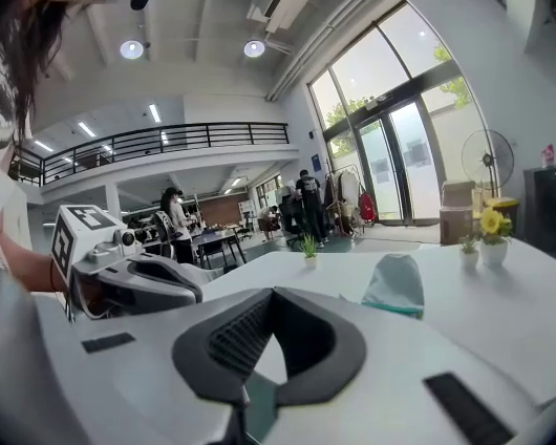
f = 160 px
Measured from the camera, the surface at column 321, row 171 is 401 cm away.
The picture puts the surface at column 132, row 170 at a depth of 285 cm.
Along the camera's viewing axis, the surface at column 173, row 170 is 330 cm out.
The surface at column 304, row 114 sits 387 cm from the camera.
Out of the surface at column 312, row 123 and the surface at column 377, row 136, the one further from the camera is the surface at column 312, row 123.
